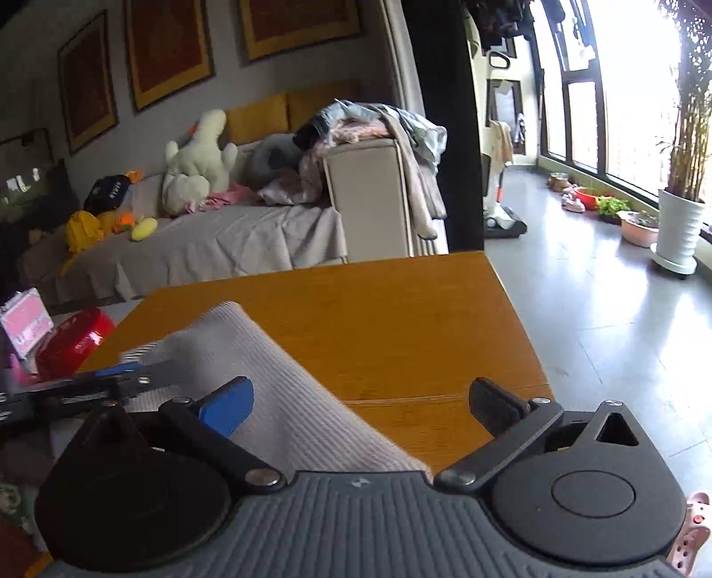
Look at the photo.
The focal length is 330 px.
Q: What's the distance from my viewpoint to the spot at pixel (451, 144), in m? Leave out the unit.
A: 1.35
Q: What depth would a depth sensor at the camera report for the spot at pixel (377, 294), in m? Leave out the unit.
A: 0.40
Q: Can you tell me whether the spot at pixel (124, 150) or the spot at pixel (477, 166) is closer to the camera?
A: spot at pixel (477, 166)
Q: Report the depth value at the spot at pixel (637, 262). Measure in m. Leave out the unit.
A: 1.34
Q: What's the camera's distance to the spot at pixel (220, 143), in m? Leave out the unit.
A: 1.62
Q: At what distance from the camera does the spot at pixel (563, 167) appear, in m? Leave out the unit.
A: 2.81
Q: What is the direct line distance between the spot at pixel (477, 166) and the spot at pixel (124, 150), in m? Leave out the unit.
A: 2.36
